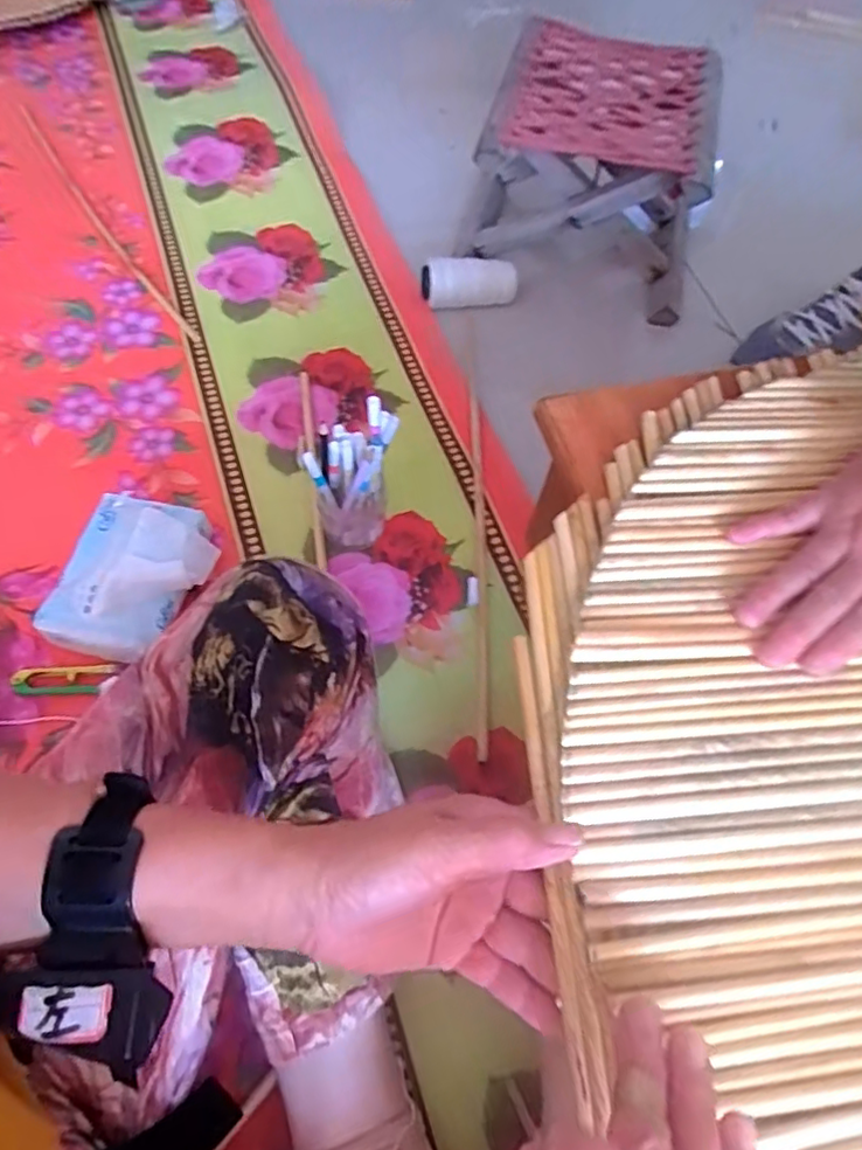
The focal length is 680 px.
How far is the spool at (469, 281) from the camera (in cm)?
82.2
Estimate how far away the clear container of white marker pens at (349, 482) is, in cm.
58.9
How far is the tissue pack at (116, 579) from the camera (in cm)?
58.6
